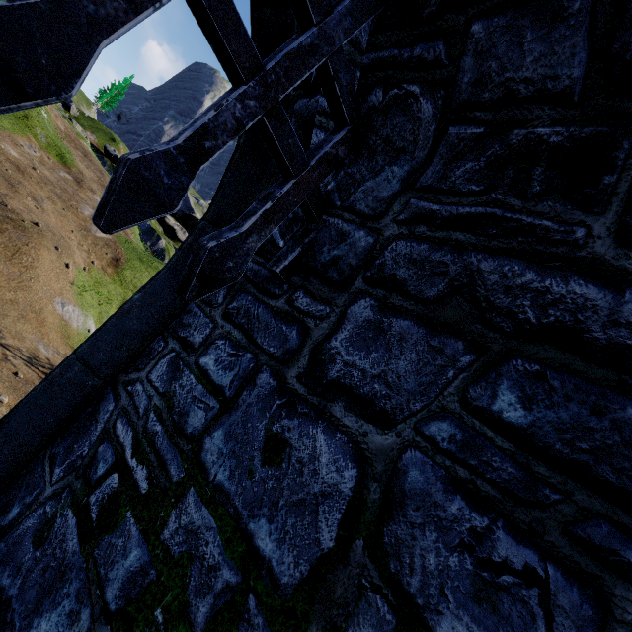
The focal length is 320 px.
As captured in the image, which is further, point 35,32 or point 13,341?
point 13,341

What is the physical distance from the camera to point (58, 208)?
1916cm

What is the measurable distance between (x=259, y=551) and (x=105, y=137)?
225 feet

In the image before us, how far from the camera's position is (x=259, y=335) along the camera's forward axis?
1991mm

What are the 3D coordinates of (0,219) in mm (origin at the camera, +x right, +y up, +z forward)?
(-12426, 3792, 12445)

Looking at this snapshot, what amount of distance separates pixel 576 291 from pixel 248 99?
1.61m

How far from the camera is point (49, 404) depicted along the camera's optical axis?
2.28 metres

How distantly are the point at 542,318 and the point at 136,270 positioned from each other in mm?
25977

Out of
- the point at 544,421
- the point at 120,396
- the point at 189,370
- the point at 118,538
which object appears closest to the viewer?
the point at 544,421

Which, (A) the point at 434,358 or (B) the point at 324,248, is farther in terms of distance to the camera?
(B) the point at 324,248

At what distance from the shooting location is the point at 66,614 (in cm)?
147

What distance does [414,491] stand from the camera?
46.2 inches

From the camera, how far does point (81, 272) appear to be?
16.1m

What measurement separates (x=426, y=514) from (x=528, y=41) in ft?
6.27

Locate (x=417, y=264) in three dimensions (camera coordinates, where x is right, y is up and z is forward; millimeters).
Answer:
(498, 255, 1554)

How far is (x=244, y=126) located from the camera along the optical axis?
1530 mm

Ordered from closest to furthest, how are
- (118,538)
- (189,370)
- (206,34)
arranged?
1. (206,34)
2. (118,538)
3. (189,370)

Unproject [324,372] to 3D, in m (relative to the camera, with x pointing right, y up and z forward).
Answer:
(0.04, -0.29, 1.62)

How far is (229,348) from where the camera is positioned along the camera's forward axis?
6.77ft

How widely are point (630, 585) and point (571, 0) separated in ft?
6.39

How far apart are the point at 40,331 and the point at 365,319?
1453 cm

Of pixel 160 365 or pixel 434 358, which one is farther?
pixel 160 365

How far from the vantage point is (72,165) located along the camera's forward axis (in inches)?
1096
